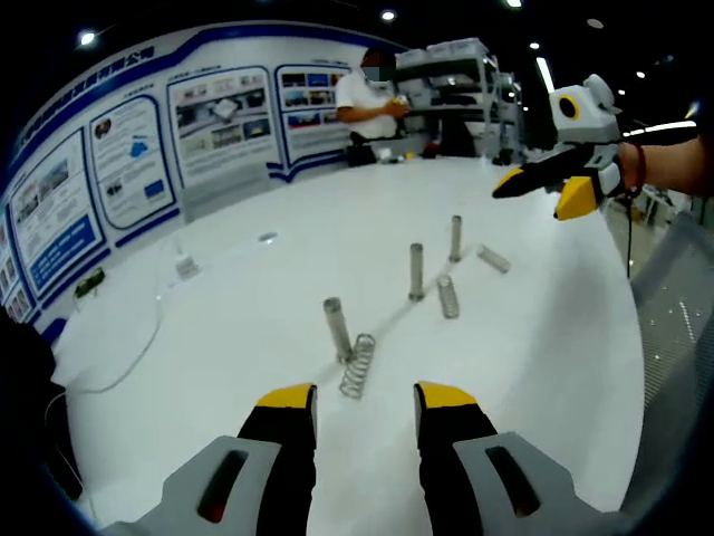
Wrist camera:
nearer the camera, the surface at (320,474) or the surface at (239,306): the surface at (320,474)
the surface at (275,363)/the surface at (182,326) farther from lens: the surface at (182,326)
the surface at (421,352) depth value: 177 mm
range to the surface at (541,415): 105 mm
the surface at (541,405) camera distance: 111 mm
